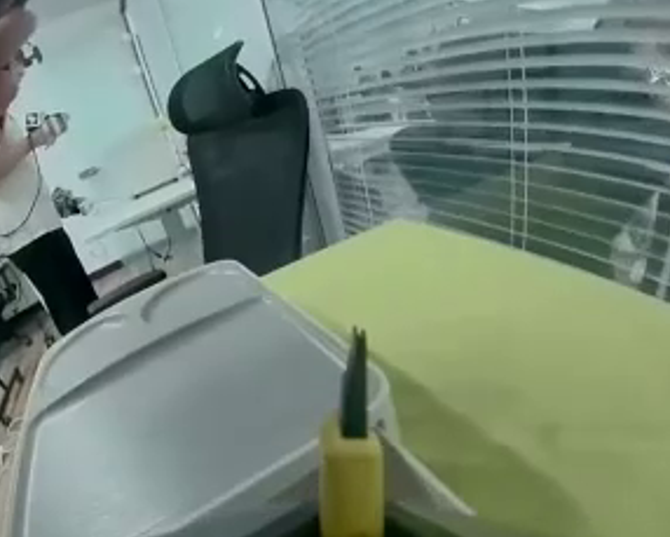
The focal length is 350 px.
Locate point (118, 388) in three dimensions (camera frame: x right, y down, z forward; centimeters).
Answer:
(-13.8, 7.1, 19.7)

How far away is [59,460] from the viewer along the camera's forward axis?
150 millimetres

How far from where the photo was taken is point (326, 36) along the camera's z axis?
0.600 meters

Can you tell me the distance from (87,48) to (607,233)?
4140 millimetres

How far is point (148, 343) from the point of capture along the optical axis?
0.227 m

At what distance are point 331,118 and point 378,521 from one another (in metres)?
0.741

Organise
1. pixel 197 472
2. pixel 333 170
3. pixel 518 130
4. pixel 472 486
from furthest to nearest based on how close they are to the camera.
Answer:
pixel 333 170 > pixel 518 130 > pixel 472 486 > pixel 197 472

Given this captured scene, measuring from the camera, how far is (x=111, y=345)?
9.70 inches

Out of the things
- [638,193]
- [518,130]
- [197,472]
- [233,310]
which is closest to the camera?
[197,472]

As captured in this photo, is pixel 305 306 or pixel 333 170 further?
pixel 333 170

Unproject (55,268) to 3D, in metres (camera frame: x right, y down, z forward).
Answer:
(-1.410, -0.045, 1.548)

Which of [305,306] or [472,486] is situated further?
[305,306]

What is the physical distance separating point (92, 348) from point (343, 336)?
0.722 feet

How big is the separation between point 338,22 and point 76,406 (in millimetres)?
646

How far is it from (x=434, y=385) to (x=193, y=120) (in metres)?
0.886

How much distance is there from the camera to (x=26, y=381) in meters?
2.015

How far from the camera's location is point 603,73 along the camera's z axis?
0.881ft

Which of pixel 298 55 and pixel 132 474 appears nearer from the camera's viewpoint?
pixel 132 474

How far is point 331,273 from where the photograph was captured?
1.502ft

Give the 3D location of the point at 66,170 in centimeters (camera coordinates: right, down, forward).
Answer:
(-257.4, -102.9, 300.0)

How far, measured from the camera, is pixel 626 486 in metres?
0.140

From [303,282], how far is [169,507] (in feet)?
1.126

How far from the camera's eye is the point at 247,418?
0.152 m
